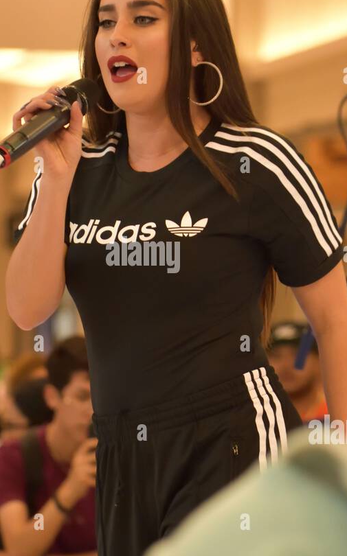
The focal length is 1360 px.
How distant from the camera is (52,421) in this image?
12.1ft

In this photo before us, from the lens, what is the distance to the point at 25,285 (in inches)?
66.3

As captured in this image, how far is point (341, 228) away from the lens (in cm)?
232

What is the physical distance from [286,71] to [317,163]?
429cm

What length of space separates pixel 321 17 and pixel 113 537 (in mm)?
9471

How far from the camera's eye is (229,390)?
1614 millimetres

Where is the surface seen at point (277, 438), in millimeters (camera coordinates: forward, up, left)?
(1631, -191, -124)

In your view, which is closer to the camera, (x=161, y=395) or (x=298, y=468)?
(x=298, y=468)

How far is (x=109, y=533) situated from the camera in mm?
1626

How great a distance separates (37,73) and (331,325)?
10.8 metres

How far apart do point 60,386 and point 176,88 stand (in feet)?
6.42

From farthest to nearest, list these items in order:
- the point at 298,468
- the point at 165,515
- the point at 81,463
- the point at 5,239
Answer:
1. the point at 5,239
2. the point at 81,463
3. the point at 165,515
4. the point at 298,468

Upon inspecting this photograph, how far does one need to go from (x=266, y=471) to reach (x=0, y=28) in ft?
35.6

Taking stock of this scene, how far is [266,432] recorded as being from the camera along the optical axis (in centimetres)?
162

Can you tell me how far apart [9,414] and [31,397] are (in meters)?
0.50

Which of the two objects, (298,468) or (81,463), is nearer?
(298,468)

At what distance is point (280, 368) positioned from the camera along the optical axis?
3.81 meters

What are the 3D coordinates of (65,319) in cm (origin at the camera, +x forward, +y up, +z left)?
(1455, -44, 115)

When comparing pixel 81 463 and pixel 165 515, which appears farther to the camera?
pixel 81 463

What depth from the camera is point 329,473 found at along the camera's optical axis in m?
0.52

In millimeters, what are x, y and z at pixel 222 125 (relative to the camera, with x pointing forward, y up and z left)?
(1746, 194, -62)

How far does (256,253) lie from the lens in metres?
1.69

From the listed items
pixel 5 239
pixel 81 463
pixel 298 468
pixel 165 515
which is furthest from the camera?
pixel 5 239
